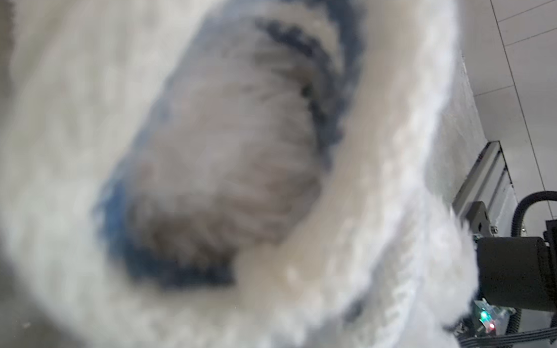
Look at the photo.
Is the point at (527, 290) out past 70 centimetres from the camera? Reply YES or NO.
NO

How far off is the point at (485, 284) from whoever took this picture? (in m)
0.362 metres from the camera.

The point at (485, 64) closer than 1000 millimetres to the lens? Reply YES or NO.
YES

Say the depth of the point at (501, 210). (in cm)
Approximately 55.7 centimetres.

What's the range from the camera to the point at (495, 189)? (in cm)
Its depth is about 55.6 centimetres.

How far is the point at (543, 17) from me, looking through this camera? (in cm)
It's 54.0 centimetres away.

